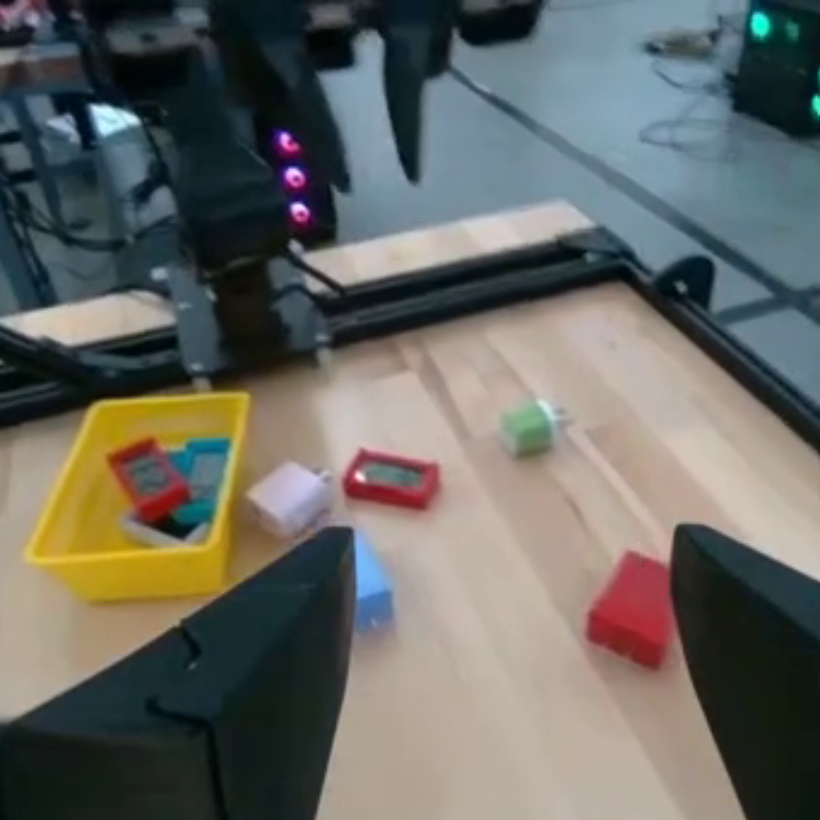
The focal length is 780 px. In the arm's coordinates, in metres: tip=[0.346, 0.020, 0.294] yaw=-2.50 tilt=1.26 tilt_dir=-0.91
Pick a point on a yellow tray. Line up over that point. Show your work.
Yellow tray: at (111, 568)
Going straight down, the gripper lands: below the image
Error right in the image ≈ -0.227 m
Error up in the image ≈ 0.233 m
Image right, in the arm's axes = (cos(yaw), sin(yaw)) = (cos(-2.50), sin(-2.50)) = (-0.801, -0.598)
Image up, in the arm's axes = (-sin(yaw), cos(yaw)) = (0.598, -0.801)
Move = error right × image right + error up × image up = -0.227 × (-0.801, -0.598) + 0.233 × (0.598, -0.801) = (0.321, -0.051) m
Target = tip + move = (0.346, 0.020) + (0.321, -0.051) = (0.667, -0.031) m
Length of the move = √(0.321² + (-0.051)²) = 0.325 m
Lined up to begin with (within 0.02 m)? 0.325 ≥ 0.02, so no
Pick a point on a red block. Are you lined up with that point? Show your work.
Red block: at (631, 621)
Going straight down, the gripper lands: below the image
Error right in the image ≈ 0.074 m
Error up in the image ≈ 0.203 m
Image right, in the arm's axes = (cos(yaw), sin(yaw)) = (cos(-2.50), sin(-2.50)) = (-0.801, -0.598)
Image up, in the arm's axes = (-sin(yaw), cos(yaw)) = (0.598, -0.801)
Move = error right × image right + error up × image up = 0.074 × (-0.801, -0.598) + 0.203 × (0.598, -0.801) = (0.062, -0.207) m
Target = tip + move = (0.346, 0.020) + (0.062, -0.207) = (0.408, -0.187) m
Length of the move = √(0.062² + (-0.207)²) = 0.216 m
Lined up (within 0.02 m)? 0.216 ≥ 0.02, so no
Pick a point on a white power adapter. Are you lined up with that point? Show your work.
White power adapter: at (289, 496)
Going straight down, the gripper lands: below the image
Error right in the image ≈ -0.136 m
Error up in the image ≈ 0.310 m
Image right, in the arm's axes = (cos(yaw), sin(yaw)) = (cos(-2.50), sin(-2.50)) = (-0.801, -0.598)
Image up, in the arm's axes = (-sin(yaw), cos(yaw)) = (0.598, -0.801)
Move = error right × image right + error up × image up = -0.136 × (-0.801, -0.598) + 0.310 × (0.598, -0.801) = (0.294, -0.167) m
Target = tip + move = (0.346, 0.020) + (0.294, -0.167) = (0.640, -0.147) m
Length of the move = √(0.294² + (-0.167)²) = 0.338 m
Lined up (within 0.02 m)? 0.338 ≥ 0.02, so no
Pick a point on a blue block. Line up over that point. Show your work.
Blue block: at (373, 592)
Going straight down, the gripper lands: below the image
Error right in the image ≈ -0.073 m
Error up in the image ≈ 0.228 m
Image right, in the arm's axes = (cos(yaw), sin(yaw)) = (cos(-2.50), sin(-2.50)) = (-0.801, -0.598)
Image up, in the arm's axes = (-sin(yaw), cos(yaw)) = (0.598, -0.801)
Move = error right × image right + error up × image up = -0.073 × (-0.801, -0.598) + 0.228 × (0.598, -0.801) = (0.195, -0.139) m
Target = tip + move = (0.346, 0.020) + (0.195, -0.139) = (0.541, -0.119) m
Length of the move = √(0.195² + (-0.139)²) = 0.239 m
Lined up to begin with (within 0.02 m)? 0.239 ≥ 0.02, so no
